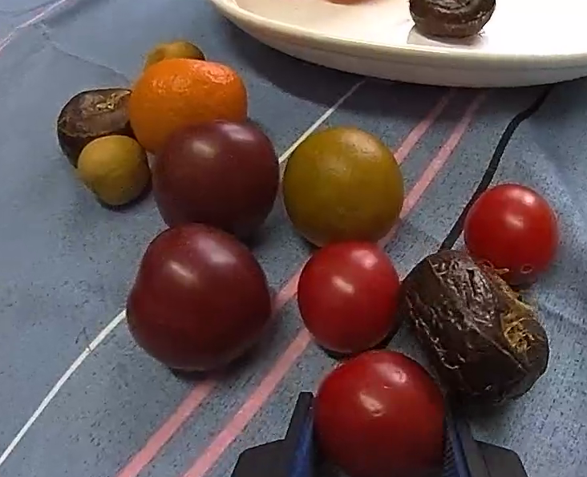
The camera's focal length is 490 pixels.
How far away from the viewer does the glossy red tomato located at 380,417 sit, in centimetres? 10.0 cm
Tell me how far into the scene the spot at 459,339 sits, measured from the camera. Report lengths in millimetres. 103 mm
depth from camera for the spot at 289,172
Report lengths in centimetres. 15.0 cm
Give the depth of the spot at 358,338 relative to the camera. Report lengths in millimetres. 126 mm
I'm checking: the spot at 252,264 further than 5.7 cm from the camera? yep
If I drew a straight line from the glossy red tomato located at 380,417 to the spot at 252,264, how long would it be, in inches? 2.1 in
